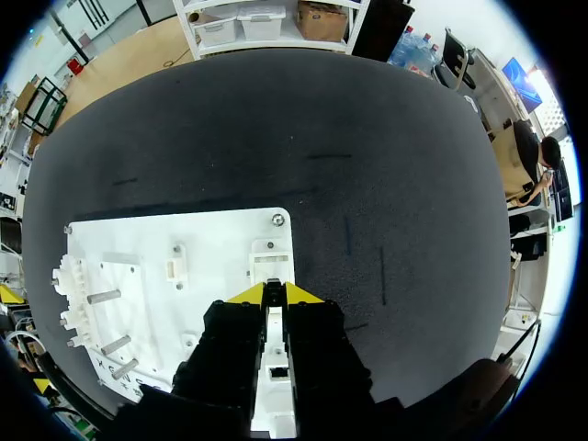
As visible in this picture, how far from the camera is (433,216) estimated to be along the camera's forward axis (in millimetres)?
161

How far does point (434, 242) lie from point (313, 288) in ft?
0.447

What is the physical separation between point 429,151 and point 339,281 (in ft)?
0.606

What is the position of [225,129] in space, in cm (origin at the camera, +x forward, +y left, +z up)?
(16.7, 5.5, 8.1)

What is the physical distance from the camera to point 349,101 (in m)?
0.178

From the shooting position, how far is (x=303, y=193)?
15.9 centimetres

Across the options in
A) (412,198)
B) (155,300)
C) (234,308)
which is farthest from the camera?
(412,198)

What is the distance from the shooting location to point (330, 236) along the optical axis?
0.154 metres

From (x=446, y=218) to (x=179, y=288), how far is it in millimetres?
277

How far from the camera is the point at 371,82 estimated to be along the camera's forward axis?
187mm

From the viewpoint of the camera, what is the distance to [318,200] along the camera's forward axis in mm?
158

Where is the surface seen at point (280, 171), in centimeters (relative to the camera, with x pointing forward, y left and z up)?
(16.1, 0.2, 3.7)

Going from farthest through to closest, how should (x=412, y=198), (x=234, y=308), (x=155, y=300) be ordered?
(x=412, y=198) → (x=155, y=300) → (x=234, y=308)

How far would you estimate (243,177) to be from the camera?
0.522 ft

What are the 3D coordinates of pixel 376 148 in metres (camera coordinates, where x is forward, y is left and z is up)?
(0.169, -0.092, 0.066)

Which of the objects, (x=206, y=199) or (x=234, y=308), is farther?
(x=206, y=199)

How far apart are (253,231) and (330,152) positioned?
97mm

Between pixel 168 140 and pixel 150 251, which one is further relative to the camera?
pixel 168 140

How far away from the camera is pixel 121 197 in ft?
0.496

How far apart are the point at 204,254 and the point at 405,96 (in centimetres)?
30.0

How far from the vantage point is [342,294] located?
0.146 m

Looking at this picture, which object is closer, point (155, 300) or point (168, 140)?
point (155, 300)
